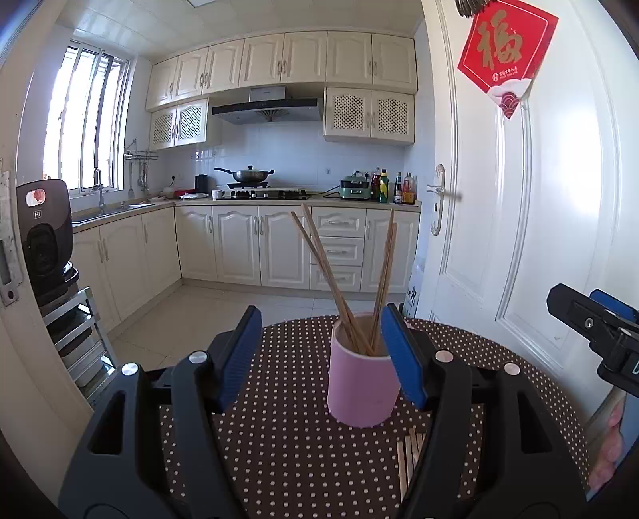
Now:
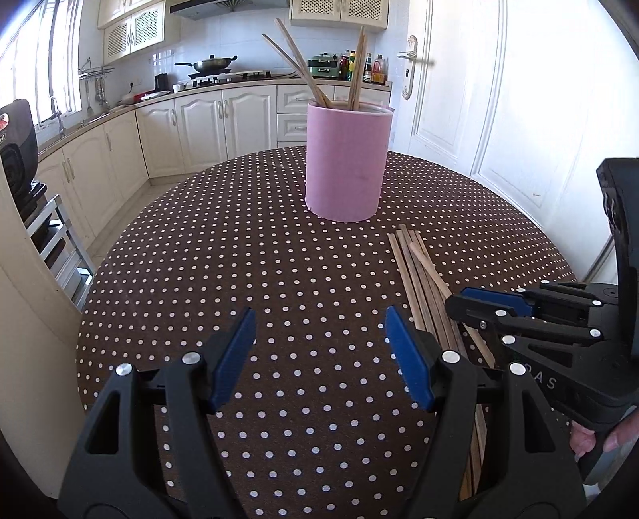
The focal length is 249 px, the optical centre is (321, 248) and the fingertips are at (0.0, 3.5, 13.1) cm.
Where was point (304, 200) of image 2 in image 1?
[326, 400]
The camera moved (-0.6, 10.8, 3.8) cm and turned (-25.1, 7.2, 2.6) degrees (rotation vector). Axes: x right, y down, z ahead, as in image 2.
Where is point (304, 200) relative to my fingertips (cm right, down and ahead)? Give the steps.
Match in image 1: (326, 400)
Lens distortion: too large to triangulate
Depth: about 27.1 cm
Right of the camera = (x - centre x) * depth / focal length = (304 - 321) * 27.1 / 249 = -1.9 cm
Down from the camera = (y - centre y) * depth / focal length = (200 - 248) * 27.1 / 249 = -5.2 cm
Offset = (right, down, depth) - fingertips = (-1.9, -5.2, 27.1) - (0.0, 3.5, 13.1) = (-1.9, -8.7, 14.0) cm
Between the fingers? no
